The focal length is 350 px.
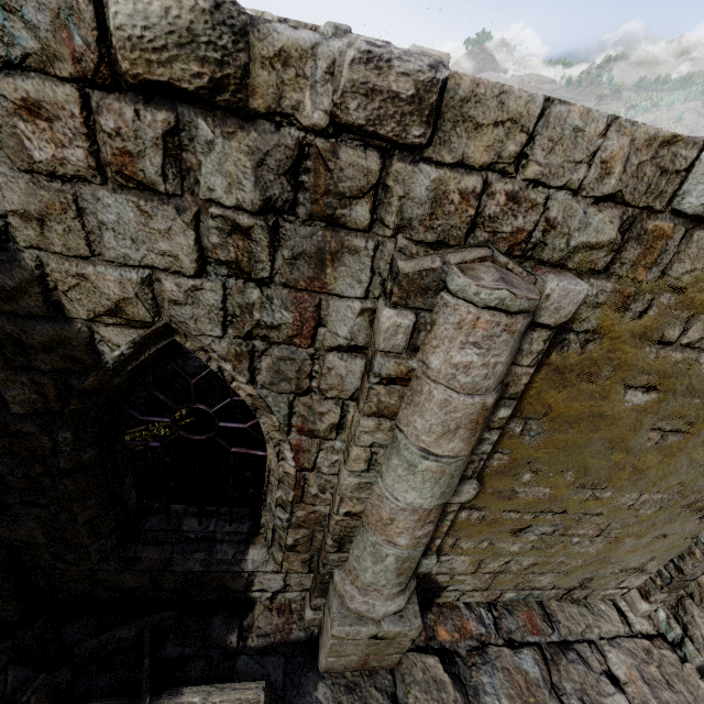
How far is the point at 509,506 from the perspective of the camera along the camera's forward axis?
161 inches

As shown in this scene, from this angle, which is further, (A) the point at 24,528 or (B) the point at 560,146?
(A) the point at 24,528

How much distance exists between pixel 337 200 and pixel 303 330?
95cm

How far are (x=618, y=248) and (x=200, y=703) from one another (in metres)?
5.68

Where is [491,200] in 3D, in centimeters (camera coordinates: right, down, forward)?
(90, -98, 227)

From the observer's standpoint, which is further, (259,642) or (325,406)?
(259,642)

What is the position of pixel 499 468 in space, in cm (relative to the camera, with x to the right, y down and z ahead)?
(155, 122, 369)

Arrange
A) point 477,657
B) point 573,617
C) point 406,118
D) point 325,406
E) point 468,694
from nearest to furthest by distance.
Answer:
point 406,118 < point 325,406 < point 468,694 < point 477,657 < point 573,617

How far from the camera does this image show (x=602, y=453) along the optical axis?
3725 millimetres

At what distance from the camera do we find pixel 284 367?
2.82 m

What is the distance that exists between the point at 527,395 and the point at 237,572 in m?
3.98

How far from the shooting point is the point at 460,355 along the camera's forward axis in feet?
7.61

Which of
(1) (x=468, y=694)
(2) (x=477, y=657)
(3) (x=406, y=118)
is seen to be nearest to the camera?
(3) (x=406, y=118)

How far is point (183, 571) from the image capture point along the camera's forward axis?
13.9 feet

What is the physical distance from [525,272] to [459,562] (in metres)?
4.06

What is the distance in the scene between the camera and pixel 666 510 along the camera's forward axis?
4.48m

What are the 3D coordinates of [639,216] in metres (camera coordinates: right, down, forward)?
(1.97, -0.93, 2.42)

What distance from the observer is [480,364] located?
2307 millimetres

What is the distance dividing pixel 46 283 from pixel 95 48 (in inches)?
55.1

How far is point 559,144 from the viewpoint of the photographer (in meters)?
2.13

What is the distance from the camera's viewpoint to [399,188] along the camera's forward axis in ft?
7.17

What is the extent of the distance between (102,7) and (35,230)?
1253 mm

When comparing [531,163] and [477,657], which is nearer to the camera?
[531,163]
